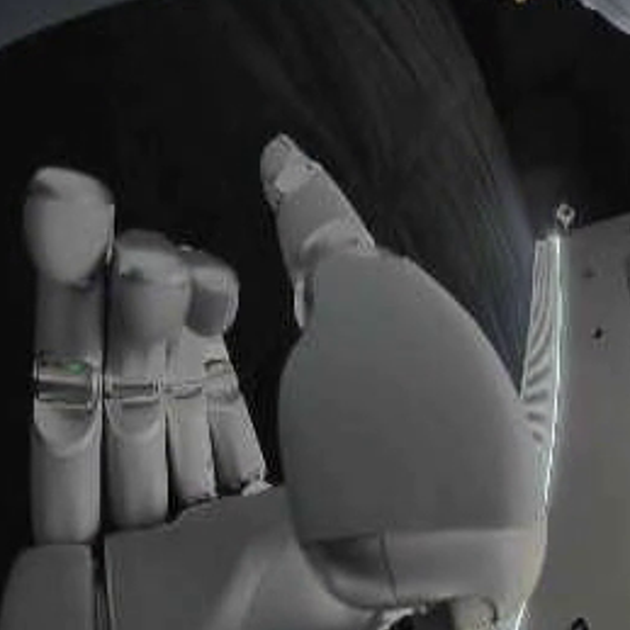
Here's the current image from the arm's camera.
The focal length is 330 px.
Give the depth of point column 358, row 18 relative to the camera.
Answer:
around 110 cm
nearer the camera? point column 417, row 3 or point column 276, row 3
Answer:
point column 276, row 3
I want to know how far point column 392, row 54 is from the camera.
Answer:
around 125 cm
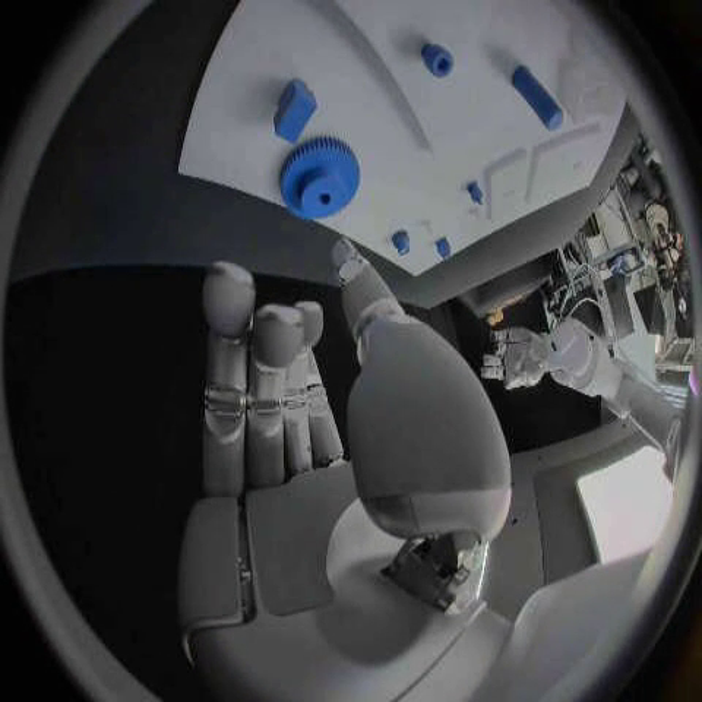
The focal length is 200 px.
Give the depth of point column 315, row 209 relative to the camera.
Answer:
around 13 cm
nearer the camera? point column 323, row 258 or point column 515, row 338
Answer:
point column 323, row 258
I want to know how far point column 242, row 209 is from the camera.
Answer:
around 14 cm
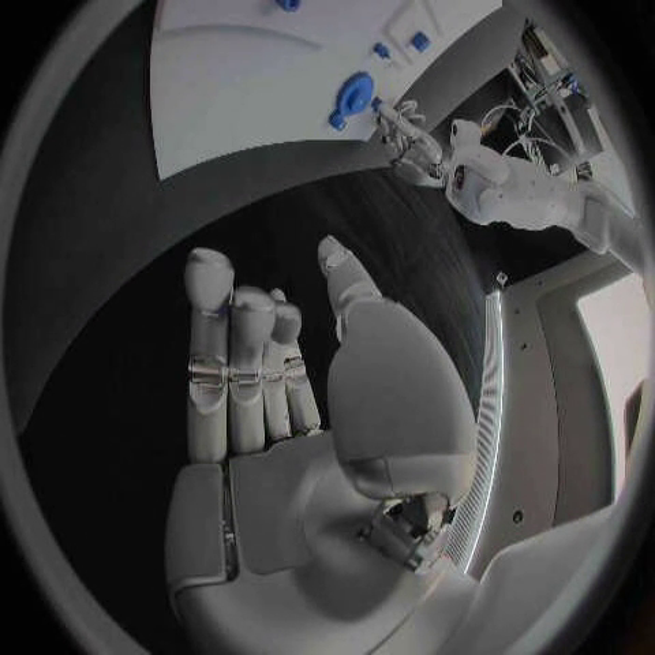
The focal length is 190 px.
Give the depth of point column 284, row 157 relative to the camera.
Answer:
around 23 cm
nearer the camera? point column 236, row 141 or point column 351, row 134
Answer:
point column 236, row 141
I want to know how far point column 287, row 178 is from the camera.
Answer:
around 28 cm
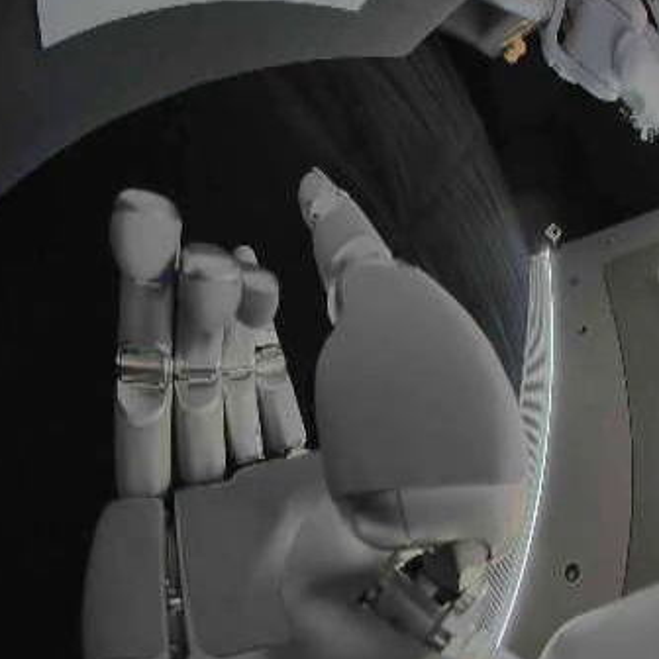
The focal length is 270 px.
Give the depth of point column 450, row 130 relative to the camera.
Answer:
around 149 cm
nearer the camera? point column 252, row 50 or point column 393, row 95
Answer:
point column 252, row 50
I want to know how far point column 422, row 67 is from the camera.
Answer:
around 136 cm
